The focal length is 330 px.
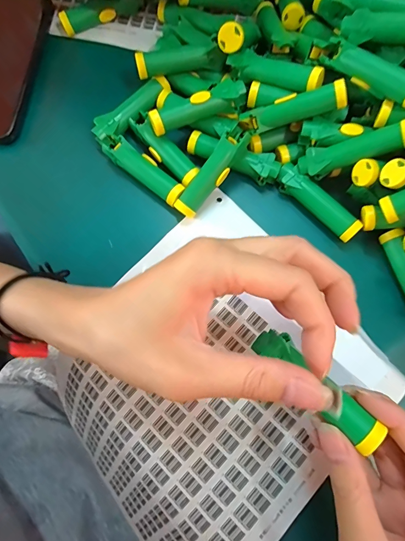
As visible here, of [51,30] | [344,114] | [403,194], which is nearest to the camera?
[403,194]

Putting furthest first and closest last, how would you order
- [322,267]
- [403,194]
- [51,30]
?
[51,30], [403,194], [322,267]

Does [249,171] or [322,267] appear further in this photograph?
[249,171]

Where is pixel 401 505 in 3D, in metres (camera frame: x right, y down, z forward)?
(0.109, 0.128, 0.176)

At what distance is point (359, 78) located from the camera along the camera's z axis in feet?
0.809

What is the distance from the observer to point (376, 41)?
0.794ft

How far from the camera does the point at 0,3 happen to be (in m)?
0.347

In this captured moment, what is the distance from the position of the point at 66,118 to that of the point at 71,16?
3.68 inches

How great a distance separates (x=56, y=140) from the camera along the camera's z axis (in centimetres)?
33.3

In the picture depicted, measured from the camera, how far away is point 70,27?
1.062 ft

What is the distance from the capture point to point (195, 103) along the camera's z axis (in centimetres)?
26.7

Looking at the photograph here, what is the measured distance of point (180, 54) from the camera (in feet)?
0.920

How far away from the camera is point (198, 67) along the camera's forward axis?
11.45 inches

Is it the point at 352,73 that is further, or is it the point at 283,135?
the point at 283,135

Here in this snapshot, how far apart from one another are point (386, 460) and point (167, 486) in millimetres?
148

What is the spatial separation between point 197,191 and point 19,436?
30.2 centimetres

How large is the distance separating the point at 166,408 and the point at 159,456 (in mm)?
34

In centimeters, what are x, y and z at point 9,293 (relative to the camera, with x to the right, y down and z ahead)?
(-10.9, 1.3, 18.9)

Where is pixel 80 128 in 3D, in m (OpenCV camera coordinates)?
(-0.124, -0.145, 0.339)

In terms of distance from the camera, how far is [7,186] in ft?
1.084

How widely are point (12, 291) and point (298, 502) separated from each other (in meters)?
0.230

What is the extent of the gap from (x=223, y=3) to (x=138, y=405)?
1.202 feet
